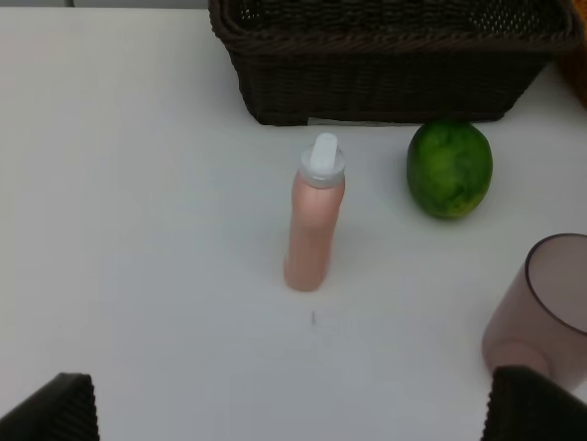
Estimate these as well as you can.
* **the green fruit at [449, 161] horizontal offset from tool tip (metres):** right by 0.127
* **the dark basket at [343, 60] horizontal offset from tool tip (metres):** right by 0.052
* **the translucent mauve cup at [537, 328] horizontal offset from tool tip (metres):** right by 0.141
* **the pink bottle at [319, 181] horizontal offset from tool tip (metres):** right by 0.024
* **gripper advance to level with the pink bottle at [319, 181] (metres):** 0.234
